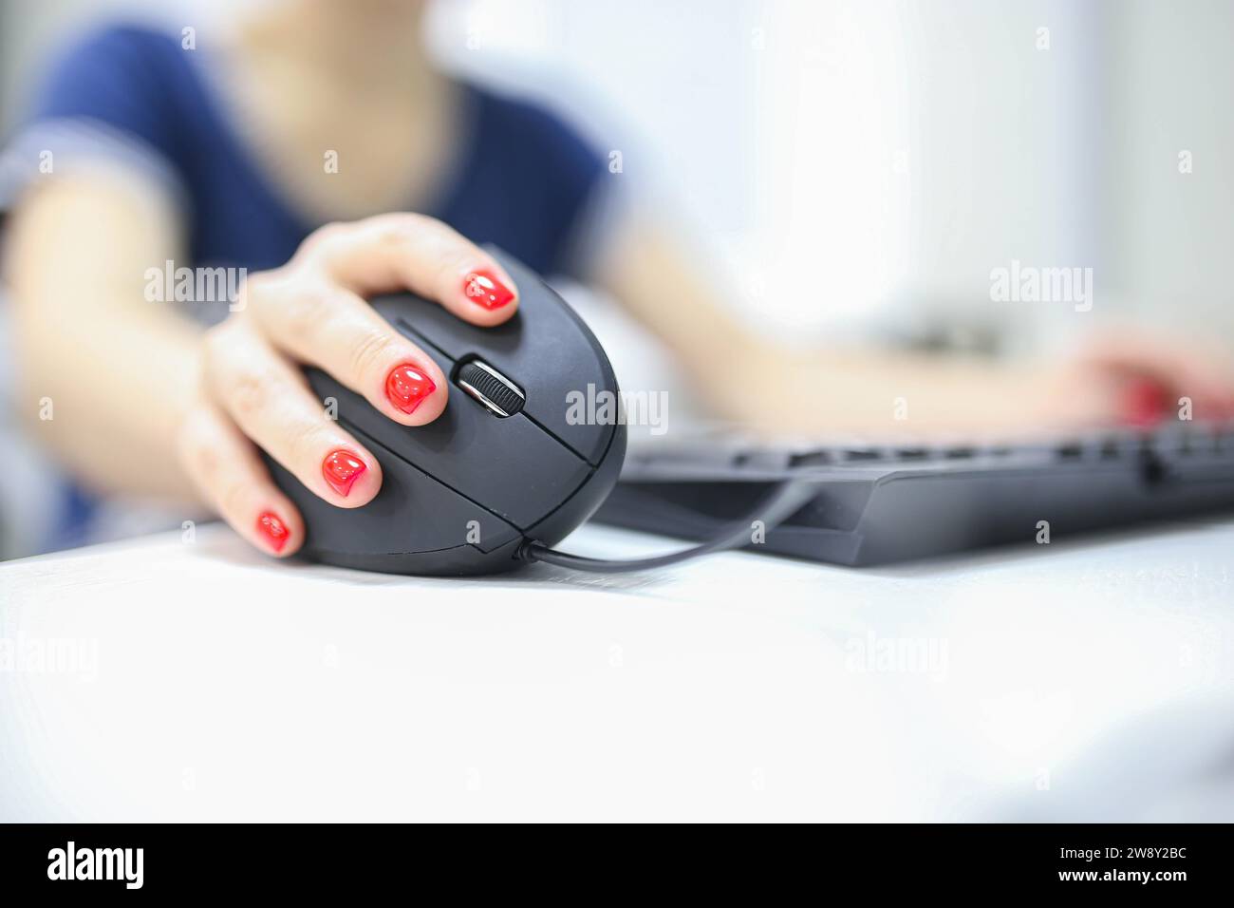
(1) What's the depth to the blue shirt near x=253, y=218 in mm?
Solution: about 749 mm
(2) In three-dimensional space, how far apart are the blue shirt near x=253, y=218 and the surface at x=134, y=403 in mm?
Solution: about 286 mm
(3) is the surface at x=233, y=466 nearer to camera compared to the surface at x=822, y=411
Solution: yes
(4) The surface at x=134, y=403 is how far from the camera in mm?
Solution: about 495 mm
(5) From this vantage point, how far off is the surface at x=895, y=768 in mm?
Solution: about 215 mm
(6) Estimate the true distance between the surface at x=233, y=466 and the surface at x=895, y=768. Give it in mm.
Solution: about 218 mm
